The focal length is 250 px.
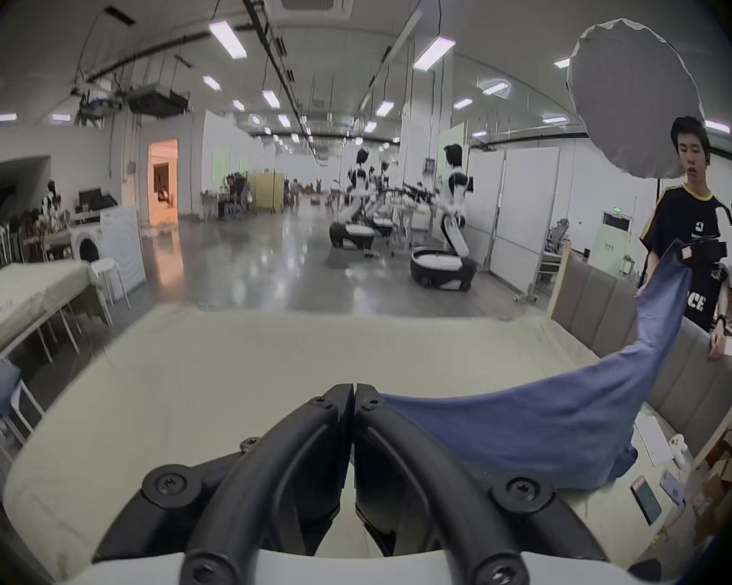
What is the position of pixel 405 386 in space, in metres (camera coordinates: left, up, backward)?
(-0.112, -0.267, -0.668)

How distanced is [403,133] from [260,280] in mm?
5159

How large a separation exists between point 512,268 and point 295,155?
22.652 feet

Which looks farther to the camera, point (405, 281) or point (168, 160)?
point (168, 160)

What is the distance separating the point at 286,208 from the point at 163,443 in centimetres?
777.1

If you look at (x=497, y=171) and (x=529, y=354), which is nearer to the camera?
(x=529, y=354)

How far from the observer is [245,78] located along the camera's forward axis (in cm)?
493.2

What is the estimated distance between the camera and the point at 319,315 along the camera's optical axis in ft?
3.240

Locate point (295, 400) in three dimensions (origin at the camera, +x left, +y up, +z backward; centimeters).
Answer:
(17.4, -27.5, -57.5)

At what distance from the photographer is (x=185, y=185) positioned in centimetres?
521.3

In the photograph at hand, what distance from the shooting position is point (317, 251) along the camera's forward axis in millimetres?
3666

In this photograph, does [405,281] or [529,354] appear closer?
[529,354]

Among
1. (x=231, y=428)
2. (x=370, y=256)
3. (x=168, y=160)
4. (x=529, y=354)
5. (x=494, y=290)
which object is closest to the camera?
(x=231, y=428)

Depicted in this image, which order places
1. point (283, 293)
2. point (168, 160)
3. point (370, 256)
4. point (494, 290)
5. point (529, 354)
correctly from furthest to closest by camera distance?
point (168, 160) > point (370, 256) > point (494, 290) > point (283, 293) > point (529, 354)

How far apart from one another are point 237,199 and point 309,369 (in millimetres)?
6902

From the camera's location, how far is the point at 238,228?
190.53 inches

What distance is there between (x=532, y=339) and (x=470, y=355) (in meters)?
0.382

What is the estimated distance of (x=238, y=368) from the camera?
639 mm

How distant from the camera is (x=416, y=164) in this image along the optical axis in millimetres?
5382

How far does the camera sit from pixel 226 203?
571.8 centimetres

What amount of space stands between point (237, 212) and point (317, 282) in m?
5.155

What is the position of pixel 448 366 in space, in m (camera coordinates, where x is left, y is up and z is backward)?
(-0.271, -0.243, -0.763)

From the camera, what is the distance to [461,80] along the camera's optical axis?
5171 mm
